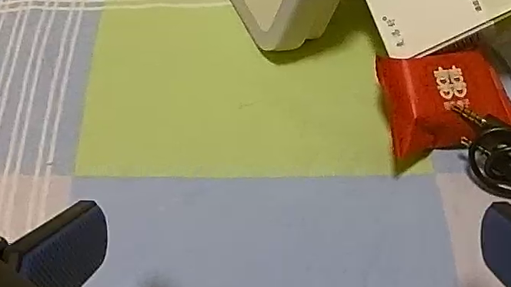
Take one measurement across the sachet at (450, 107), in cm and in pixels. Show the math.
Real size ≈ 3.9 cm
Opposite edges: (437, 53), (460, 144)
Size in pixels = √((460 - 437)² + (144 - 53)²) = 94 px
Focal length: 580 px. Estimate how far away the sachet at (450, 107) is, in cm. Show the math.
Depth = focal length × real size / size in pixels = 580 × 3.9 / 94 = 24.1 cm
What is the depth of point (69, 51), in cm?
26.0
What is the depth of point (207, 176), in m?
0.224
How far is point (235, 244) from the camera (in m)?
0.209
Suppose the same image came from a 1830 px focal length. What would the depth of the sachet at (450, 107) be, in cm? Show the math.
Depth = focal length × real size / size in pixels = 1830 × 3.9 / 94 = 75.9 cm
